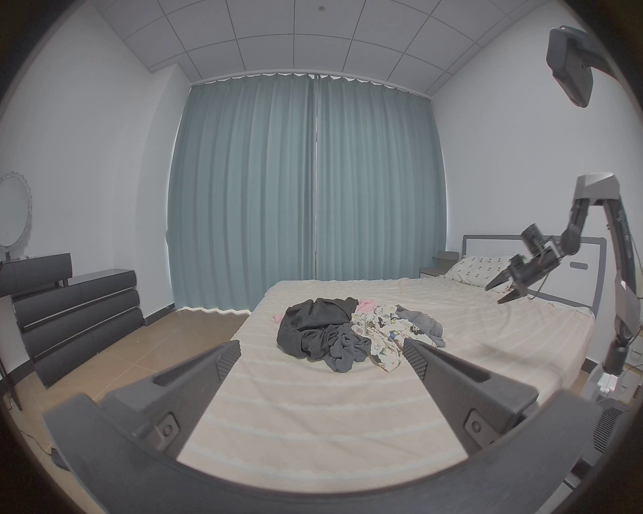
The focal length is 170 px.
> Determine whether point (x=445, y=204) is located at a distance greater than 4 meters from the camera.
no
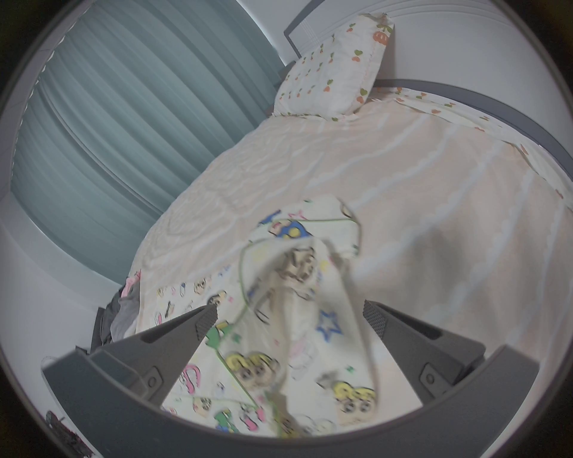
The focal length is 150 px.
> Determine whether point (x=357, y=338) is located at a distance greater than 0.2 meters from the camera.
no
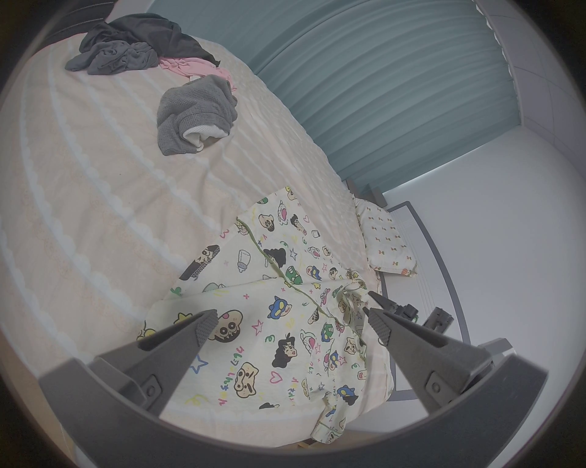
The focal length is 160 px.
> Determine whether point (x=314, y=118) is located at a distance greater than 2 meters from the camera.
no
